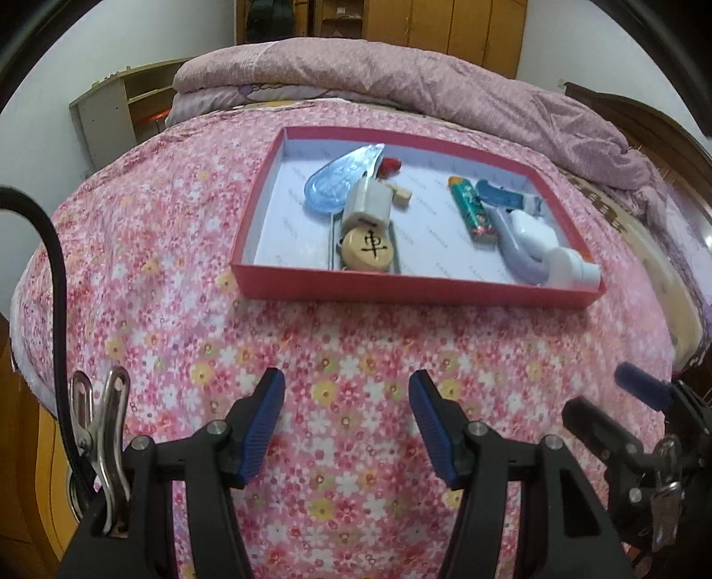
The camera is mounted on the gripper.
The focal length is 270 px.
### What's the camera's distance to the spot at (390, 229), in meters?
~0.185 meters

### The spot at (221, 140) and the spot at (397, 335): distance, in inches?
~13.0 inches

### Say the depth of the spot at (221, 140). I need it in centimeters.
~28.6 centimeters

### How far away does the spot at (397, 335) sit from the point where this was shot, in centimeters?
~15.1 centimeters

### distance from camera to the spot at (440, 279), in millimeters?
~134 millimeters

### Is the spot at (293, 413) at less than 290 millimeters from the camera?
yes

